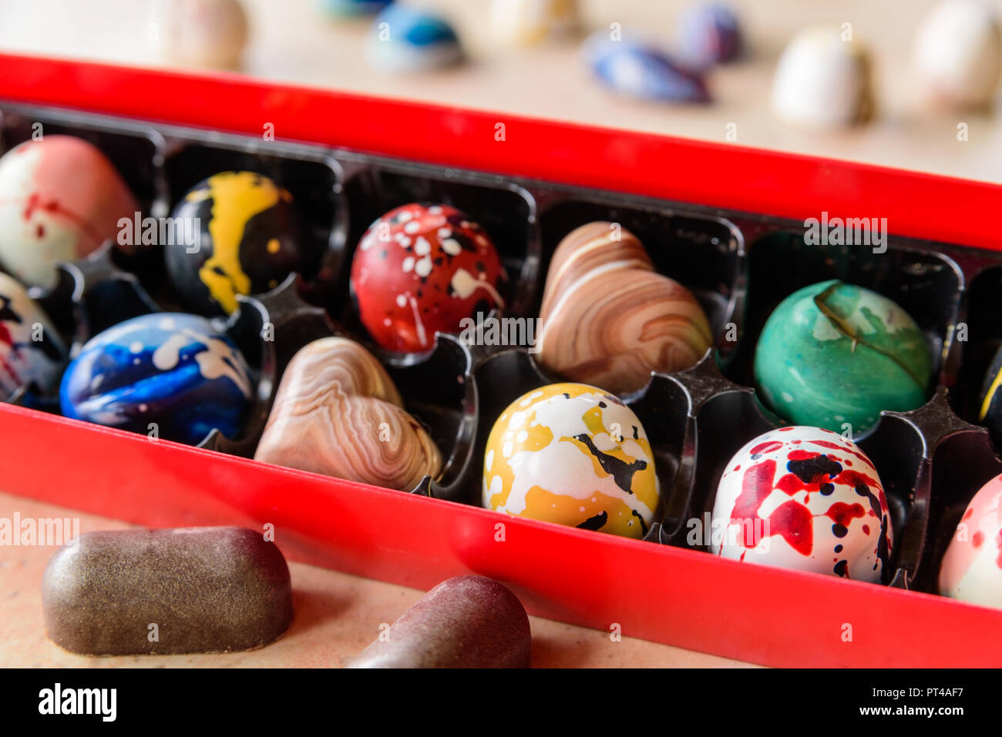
Estimate the camera's range to the red and white speckled bonbon at (805, 506). Report lengths in centimetres. Roughly is fine.
21
camera-to-spot at (110, 210) minus camera-to-yellow and white splattered bonbon at (571, 462)? Report lengths in centimetres. Roughly is fine.
5
The green bonbon at (841, 357) is how far from the camera? Report lengths in centimetres. Roughly is fine.
23
Need to know if the spot at (102, 177) is further from the camera than the spot at (693, 624).
yes
